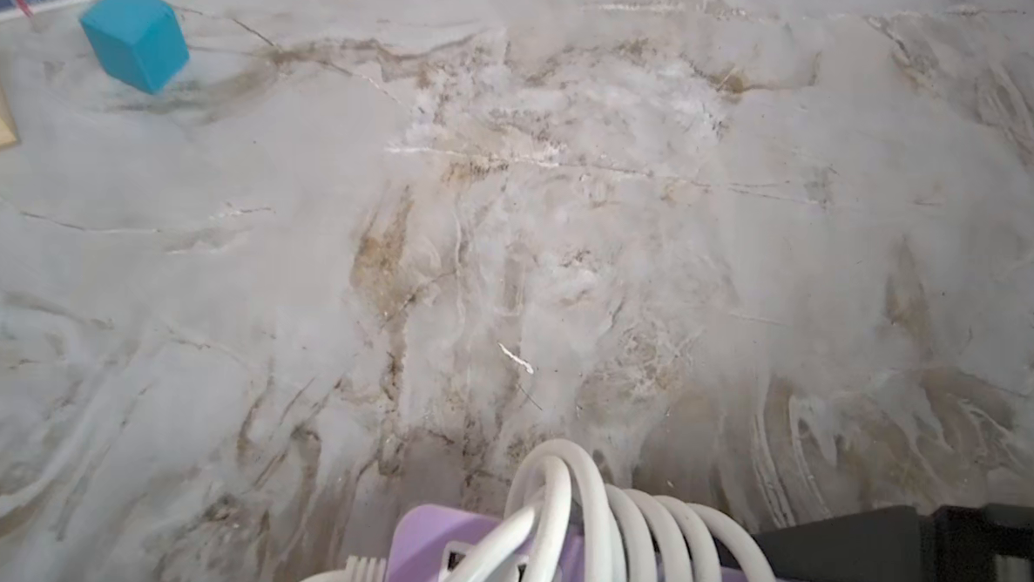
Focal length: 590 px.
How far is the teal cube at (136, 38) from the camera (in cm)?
28.2
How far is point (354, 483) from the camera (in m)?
0.219
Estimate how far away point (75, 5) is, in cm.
30.2
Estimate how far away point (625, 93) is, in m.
0.330
